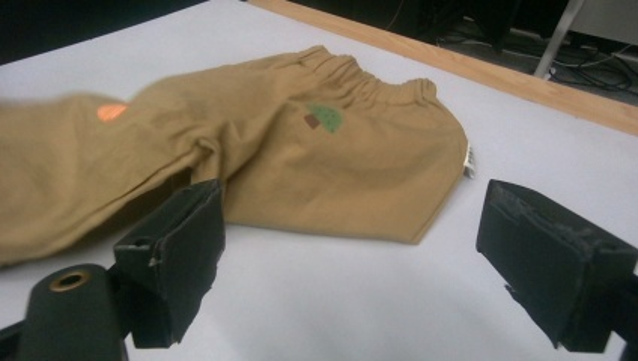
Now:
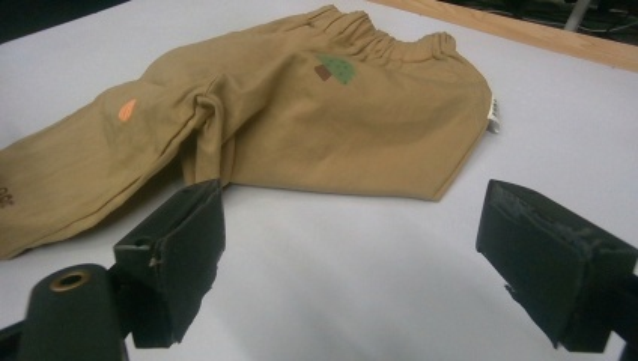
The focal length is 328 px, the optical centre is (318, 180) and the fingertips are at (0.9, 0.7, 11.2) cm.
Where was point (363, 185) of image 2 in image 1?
[348, 227]
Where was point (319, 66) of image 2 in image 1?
[308, 115]
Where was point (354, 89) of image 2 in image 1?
[340, 137]
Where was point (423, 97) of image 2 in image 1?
[404, 144]
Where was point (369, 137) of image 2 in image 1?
[354, 181]
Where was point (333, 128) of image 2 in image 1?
[320, 173]
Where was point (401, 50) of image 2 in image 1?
[386, 93]
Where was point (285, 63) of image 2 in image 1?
[276, 111]
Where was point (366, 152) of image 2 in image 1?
[351, 195]
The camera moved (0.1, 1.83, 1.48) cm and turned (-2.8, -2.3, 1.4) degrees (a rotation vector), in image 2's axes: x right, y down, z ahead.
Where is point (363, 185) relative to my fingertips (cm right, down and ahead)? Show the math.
Match in image 1: (348, 227)
Lens distortion: small
Corrected for the turn = (348, 227) rotated by (2.8, 2.3, -1.4) degrees = (362, 210)
Disparity in y = 210 - 185 = 25 px
Pixels from centre = 210 - 180 = 30 px
Depth = (focal length * move down - pixels from centre * move ahead) / disparity = (328 * 1.83 - 30 * 1.48) / 25 = (600.24 - 44.4) / 25 = 555.84 / 25 = 22.2 cm
Right of the camera = (x - centre x) * depth / focal length = (363 - 318) * 22.2 / 328 = 3.0 cm
Down from the camera = (y - centre y) * depth / focal length = (185 - 180) * 22.2 / 328 = 0.3 cm
Offset = (right, down, depth) - fingertips = (3.0, 0.3, 22.2) - (0.9, 0.7, 11.2) = (2.1, -0.4, 11.0) cm
Would the fingertips close on that exact spot? no
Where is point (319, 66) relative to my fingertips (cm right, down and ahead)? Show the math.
Match in image 1: (308, 115)
Lens distortion: small
Corrected for the turn = (308, 115) rotated by (2.8, 2.3, -1.4) degrees = (319, 98)
Disparity in y = 98 - 66 = 32 px
Pixels from centre = 98 - 180 = -82 px
Depth = (focal length * move down - pixels from centre * move ahead) / disparity = (328 * 1.83 - (-82) * 1.48) / 32 = (600.24 - (-121.36)) / 32 = 721.6 / 32 = 22.6 cm
Right of the camera = (x - centre x) * depth / focal length = (319 - 318) * 22.6 / 328 = 0.1 cm
Down from the camera = (y - centre y) * depth / focal length = (66 - 180) * 22.6 / 328 = -7.9 cm
Offset = (right, down, depth) - fingertips = (0.1, -7.9, 22.6) - (0.9, 0.7, 11.2) = (-0.8, -8.6, 11.4) cm
Would the fingertips close on that exact spot? no
